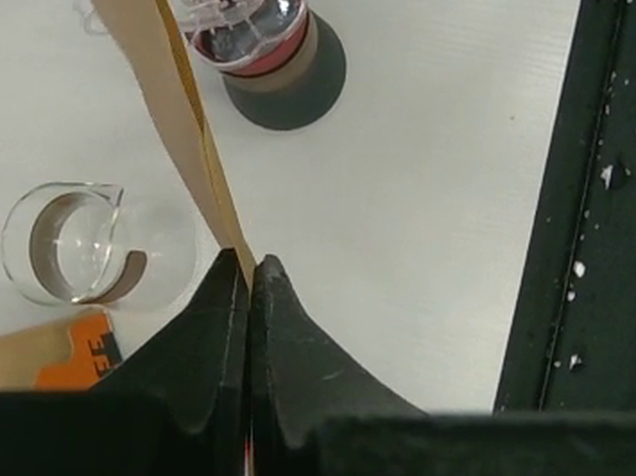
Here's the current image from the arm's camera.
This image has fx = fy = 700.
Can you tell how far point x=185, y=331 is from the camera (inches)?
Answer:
3.9 in.
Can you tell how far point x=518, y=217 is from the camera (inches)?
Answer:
19.0 in.
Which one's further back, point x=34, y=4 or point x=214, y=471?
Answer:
Point x=34, y=4.
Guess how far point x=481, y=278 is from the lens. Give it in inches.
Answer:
19.0 in.
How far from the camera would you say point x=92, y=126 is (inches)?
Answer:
21.1 in.
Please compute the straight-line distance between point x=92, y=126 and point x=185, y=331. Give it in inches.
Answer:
18.8 in.
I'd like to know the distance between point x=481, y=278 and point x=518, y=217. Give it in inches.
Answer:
1.9 in.
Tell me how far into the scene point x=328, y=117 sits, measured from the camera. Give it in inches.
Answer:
19.9 in.
